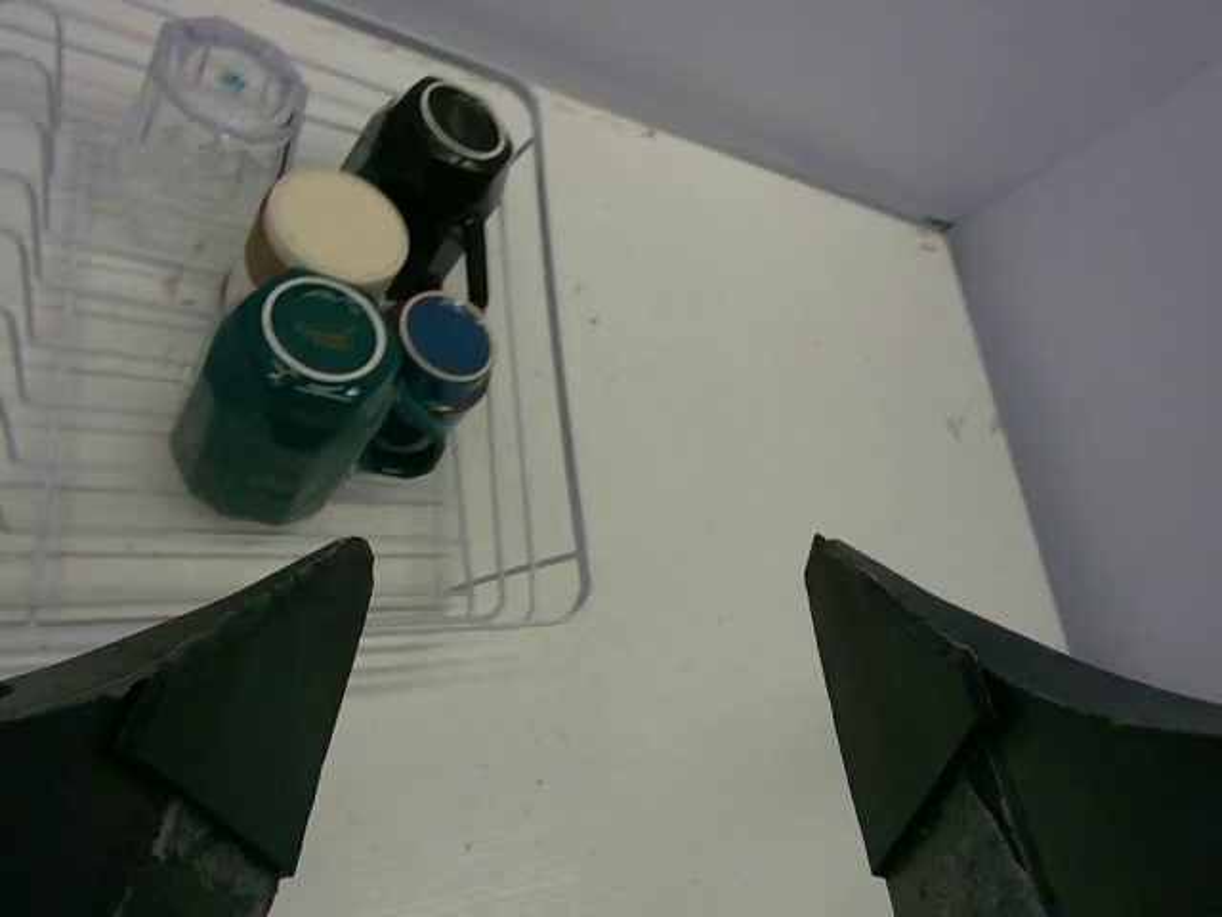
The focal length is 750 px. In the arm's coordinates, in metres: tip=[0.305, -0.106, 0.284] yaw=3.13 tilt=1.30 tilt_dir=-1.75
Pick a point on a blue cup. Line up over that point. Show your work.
Blue cup: at (443, 354)
Going straight down, the gripper lands at: (306, 708)
Error right in the image ~ 0.018 m
Error up in the image ~ 0.156 m
Image right, in the arm's axes = (cos(yaw), sin(yaw)) = (cos(3.13), sin(3.13)) = (-1.000, 0.012)
Image up, in the arm's axes = (-sin(yaw), cos(yaw)) = (-0.012, -1.000)
Move = error right * image right + error up * image up = 0.018 * (-1.000, 0.012) + 0.156 * (-0.012, -1.000) = (-0.020, -0.156) m
Target = tip + move = (0.305, -0.106) + (-0.020, -0.156) = (0.285, -0.262) m
Length of the move = sqrt((-0.020)**2 + (-0.156)**2) = 0.157 m
Already lined up (within 0.02 m)? 0.157 >= 0.02, so no
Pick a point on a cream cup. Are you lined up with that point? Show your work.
Cream cup: at (329, 234)
Going straight down, the gripper lands at: (306, 708)
Error right in the image ~ -0.042 m, after correcting for the viewing angle (in raw pixels, the point is right of the landing spot)
Error up in the image ~ 0.197 m
Image right, in the arm's axes = (cos(yaw), sin(yaw)) = (cos(3.13), sin(3.13)) = (-1.000, 0.012)
Image up, in the arm's axes = (-sin(yaw), cos(yaw)) = (-0.012, -1.000)
Move = error right * image right + error up * image up = -0.042 * (-1.000, 0.012) + 0.197 * (-0.012, -1.000) = (0.040, -0.198) m
Target = tip + move = (0.305, -0.106) + (0.040, -0.198) = (0.345, -0.304) m
Length of the move = sqrt(0.040**2 + (-0.198)**2) = 0.202 m
Lined up (within 0.02 m)? 0.202 >= 0.02, so no
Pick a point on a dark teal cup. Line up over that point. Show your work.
Dark teal cup: at (277, 394)
Going straight down, the gripper lands at: (306, 708)
Error right in the image ~ -0.051 m
Error up in the image ~ 0.099 m
Image right, in the arm's axes = (cos(yaw), sin(yaw)) = (cos(3.13), sin(3.13)) = (-1.000, 0.012)
Image up, in the arm's axes = (-sin(yaw), cos(yaw)) = (-0.012, -1.000)
Move = error right * image right + error up * image up = -0.051 * (-1.000, 0.012) + 0.099 * (-0.012, -1.000) = (0.050, -0.100) m
Target = tip + move = (0.305, -0.106) + (0.050, -0.100) = (0.355, -0.206) m
Length of the move = sqrt(0.050**2 + (-0.100)**2) = 0.112 m
Already lined up (within 0.02 m)? 0.112 >= 0.02, so no
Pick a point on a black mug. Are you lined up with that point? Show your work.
Black mug: at (438, 165)
Going straight down, the gripper lands at: (306, 708)
Error right in the image ~ -0.002 m
Error up in the image ~ 0.248 m
Image right, in the arm's axes = (cos(yaw), sin(yaw)) = (cos(3.13), sin(3.13)) = (-1.000, 0.012)
Image up, in the arm's axes = (-sin(yaw), cos(yaw)) = (-0.012, -1.000)
Move = error right * image right + error up * image up = -0.002 * (-1.000, 0.012) + 0.248 * (-0.012, -1.000) = (-0.001, -0.248) m
Target = tip + move = (0.305, -0.106) + (-0.001, -0.248) = (0.304, -0.354) m
Length of the move = sqrt((-0.001)**2 + (-0.248)**2) = 0.248 m
Lined up (within 0.02 m)? 0.248 >= 0.02, so no
